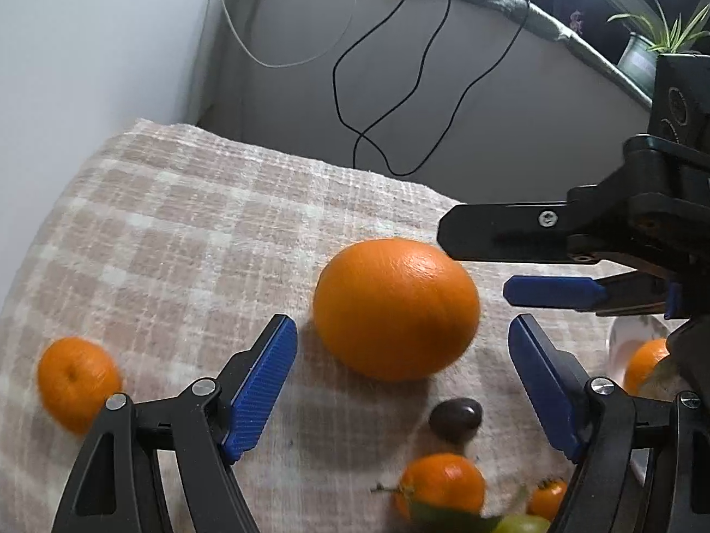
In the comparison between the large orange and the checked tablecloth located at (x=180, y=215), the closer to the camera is the large orange.
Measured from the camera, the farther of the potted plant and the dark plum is the potted plant.
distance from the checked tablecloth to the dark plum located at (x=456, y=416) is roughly 17.8 centimeters
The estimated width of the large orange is 7.1 centimeters.
